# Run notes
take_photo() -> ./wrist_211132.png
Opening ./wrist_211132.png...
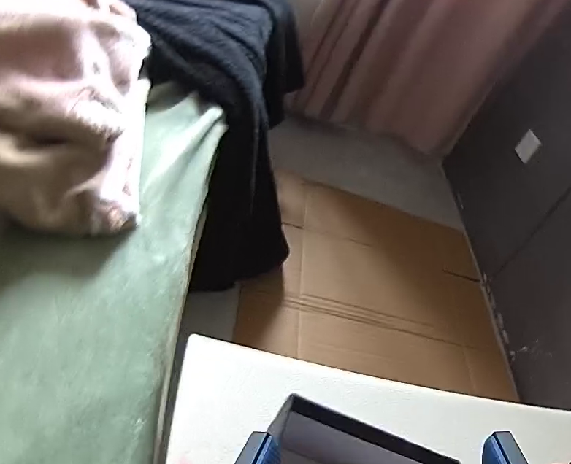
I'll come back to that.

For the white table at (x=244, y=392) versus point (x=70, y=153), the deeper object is point (x=70, y=153).
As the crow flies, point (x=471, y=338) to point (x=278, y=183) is 26.4 in.
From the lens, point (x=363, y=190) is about 54.7 in away.
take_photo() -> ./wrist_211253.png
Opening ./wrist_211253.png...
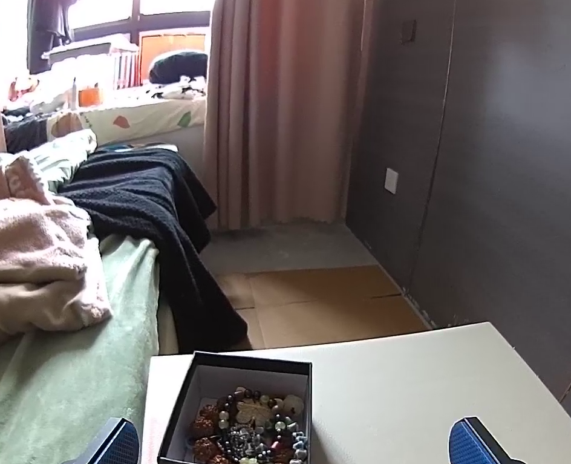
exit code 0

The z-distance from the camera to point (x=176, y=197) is 44.2 in.
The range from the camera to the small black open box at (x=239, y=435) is 10.2 in.
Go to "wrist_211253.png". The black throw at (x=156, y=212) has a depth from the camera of 29.0 in.
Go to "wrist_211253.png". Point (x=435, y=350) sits 15.8 in from the camera.
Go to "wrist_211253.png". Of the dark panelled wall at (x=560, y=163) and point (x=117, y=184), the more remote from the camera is point (x=117, y=184).
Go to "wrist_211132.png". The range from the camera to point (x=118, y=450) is 8.8 in.
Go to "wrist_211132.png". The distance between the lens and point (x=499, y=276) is 45.8 in.
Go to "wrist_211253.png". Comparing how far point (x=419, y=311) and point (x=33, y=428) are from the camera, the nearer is point (x=33, y=428).
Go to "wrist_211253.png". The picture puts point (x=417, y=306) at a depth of 49.2 in.
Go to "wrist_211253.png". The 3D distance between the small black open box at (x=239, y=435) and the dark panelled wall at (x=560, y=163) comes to 32.1 in.
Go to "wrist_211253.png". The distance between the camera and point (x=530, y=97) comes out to 28.3 in.
